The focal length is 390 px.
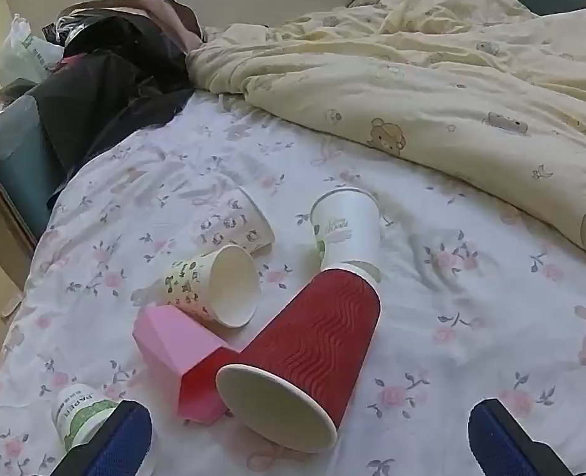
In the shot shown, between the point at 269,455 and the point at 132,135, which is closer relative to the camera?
the point at 269,455

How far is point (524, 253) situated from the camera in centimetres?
31.7

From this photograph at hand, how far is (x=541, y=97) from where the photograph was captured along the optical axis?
17.22 inches

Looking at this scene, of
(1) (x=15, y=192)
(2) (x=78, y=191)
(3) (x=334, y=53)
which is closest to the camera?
(1) (x=15, y=192)

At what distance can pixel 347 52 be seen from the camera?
697mm

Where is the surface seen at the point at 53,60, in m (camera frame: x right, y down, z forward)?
(-0.746, -0.587, 0.953)

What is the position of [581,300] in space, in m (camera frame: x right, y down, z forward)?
(0.250, 0.045, 0.264)

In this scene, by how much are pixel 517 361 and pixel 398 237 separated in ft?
0.586

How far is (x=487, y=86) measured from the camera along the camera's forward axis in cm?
47.2

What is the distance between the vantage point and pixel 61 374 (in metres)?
0.323

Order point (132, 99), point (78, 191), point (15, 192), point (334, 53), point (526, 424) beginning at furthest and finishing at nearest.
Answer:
point (132, 99)
point (334, 53)
point (78, 191)
point (15, 192)
point (526, 424)

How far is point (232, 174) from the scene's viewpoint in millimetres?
546

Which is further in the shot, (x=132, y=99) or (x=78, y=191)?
(x=132, y=99)

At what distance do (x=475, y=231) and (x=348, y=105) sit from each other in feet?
0.856

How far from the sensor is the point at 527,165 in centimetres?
33.4

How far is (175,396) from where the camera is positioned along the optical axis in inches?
9.68

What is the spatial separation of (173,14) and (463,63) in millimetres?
929

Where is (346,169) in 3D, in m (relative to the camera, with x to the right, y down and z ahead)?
(0.069, -0.092, 0.500)

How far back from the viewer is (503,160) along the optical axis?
13.92 inches

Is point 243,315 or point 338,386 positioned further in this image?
point 243,315

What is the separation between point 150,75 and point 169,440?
3.528 ft

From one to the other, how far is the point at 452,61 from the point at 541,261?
48.5 cm

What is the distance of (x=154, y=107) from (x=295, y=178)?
1.900ft
